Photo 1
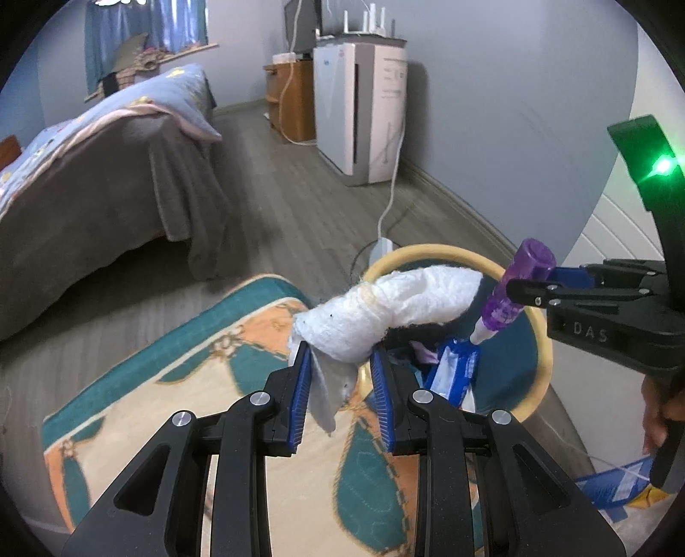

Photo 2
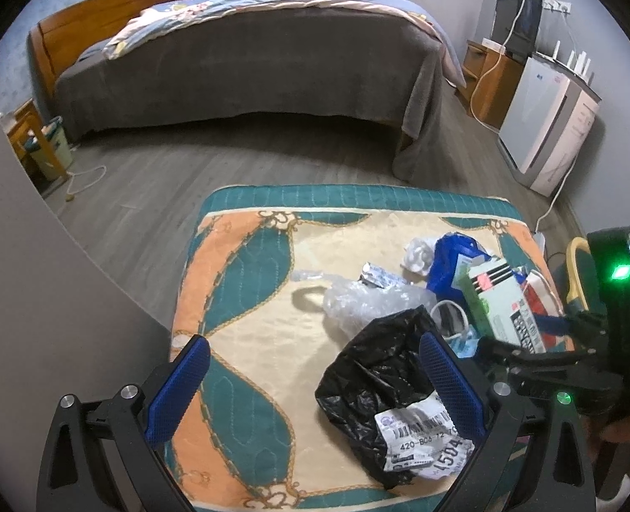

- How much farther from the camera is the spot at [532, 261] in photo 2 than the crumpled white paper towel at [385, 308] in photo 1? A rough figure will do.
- 18 cm.
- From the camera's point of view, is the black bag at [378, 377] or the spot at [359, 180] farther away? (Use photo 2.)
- The spot at [359, 180].
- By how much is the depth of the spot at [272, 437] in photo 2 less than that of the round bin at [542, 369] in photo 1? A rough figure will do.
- 5 cm.
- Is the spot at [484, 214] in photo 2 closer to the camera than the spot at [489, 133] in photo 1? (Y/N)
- Y.
